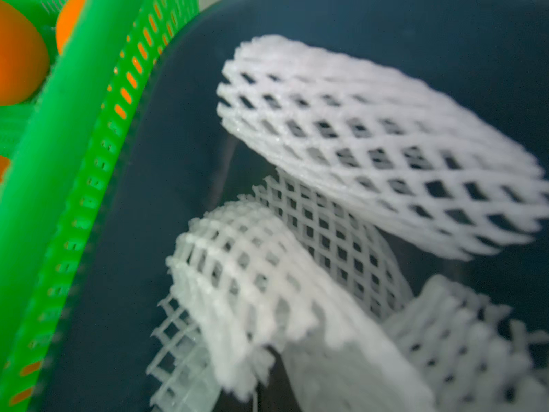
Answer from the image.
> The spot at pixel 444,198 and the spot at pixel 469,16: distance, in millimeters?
Best guess: 67 millimeters.
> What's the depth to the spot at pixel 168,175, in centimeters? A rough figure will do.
About 10 centimeters from the camera.
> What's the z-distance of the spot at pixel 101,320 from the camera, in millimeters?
That's 78 millimeters.
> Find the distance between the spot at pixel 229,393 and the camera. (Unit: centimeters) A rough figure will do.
The camera is 6 centimeters from the spot at pixel 229,393.
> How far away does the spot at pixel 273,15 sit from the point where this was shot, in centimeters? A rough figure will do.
Maybe 10 centimeters.
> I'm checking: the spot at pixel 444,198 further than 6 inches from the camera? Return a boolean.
False
